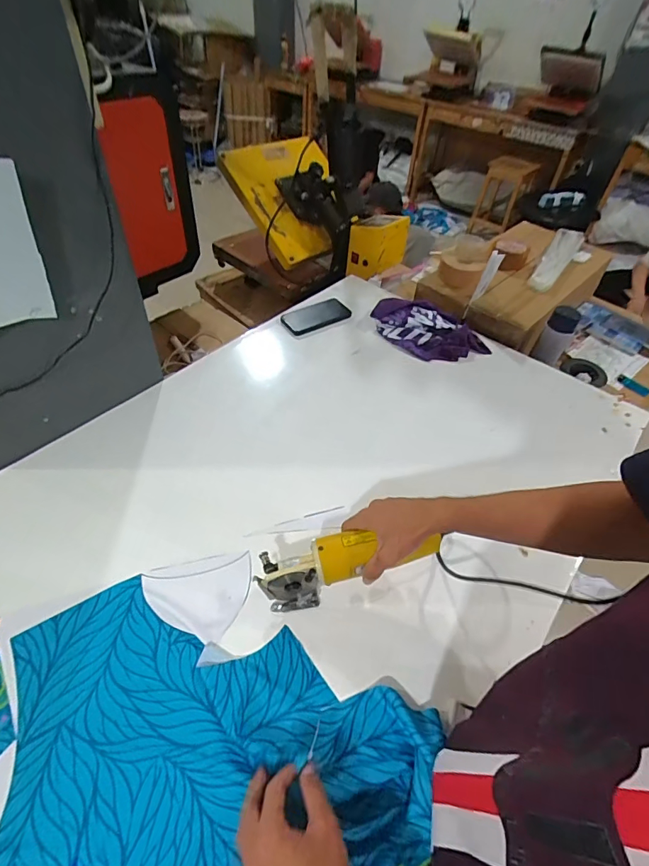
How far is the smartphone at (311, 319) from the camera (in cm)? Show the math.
Edges: (284, 327), (347, 307)
True size parallel to the image plane: about 16.2 cm
Size in pixels = sqrt((347 - 284)^2 + (327 - 307)^2) = 66 px
Focal length: about 430 px
Depth = focal length * true size / size in pixels = 430 * 16.2 / 66 = 105.5 cm
